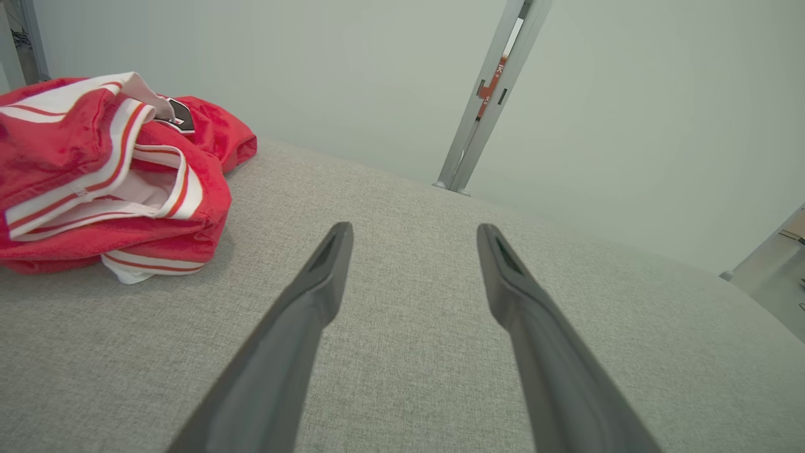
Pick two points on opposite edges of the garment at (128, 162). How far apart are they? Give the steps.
Physical size ≈ 14.5 cm
Endpoints: (128, 73), (128, 282)
Apparent size = 282 - 73 = 209 px
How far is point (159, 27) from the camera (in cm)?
61.9
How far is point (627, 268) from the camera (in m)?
0.43
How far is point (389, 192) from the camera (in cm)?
40.3
